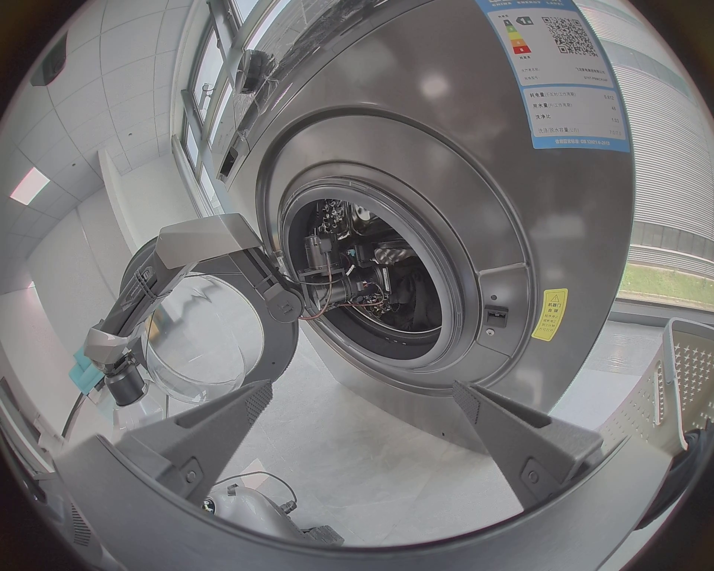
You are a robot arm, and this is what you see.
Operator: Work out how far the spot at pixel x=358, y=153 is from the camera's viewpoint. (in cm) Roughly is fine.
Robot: Maybe 15 centimetres.
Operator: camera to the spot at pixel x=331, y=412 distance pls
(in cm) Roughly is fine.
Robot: The spot at pixel x=331, y=412 sits about 60 centimetres away.
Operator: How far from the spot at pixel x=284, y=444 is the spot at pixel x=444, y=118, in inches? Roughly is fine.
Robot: 33 inches
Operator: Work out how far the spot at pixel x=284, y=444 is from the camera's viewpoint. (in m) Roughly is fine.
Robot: The depth is 0.53 metres.
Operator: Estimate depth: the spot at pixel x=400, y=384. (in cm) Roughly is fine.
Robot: 36 centimetres.
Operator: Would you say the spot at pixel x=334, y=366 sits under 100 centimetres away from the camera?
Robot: Yes.
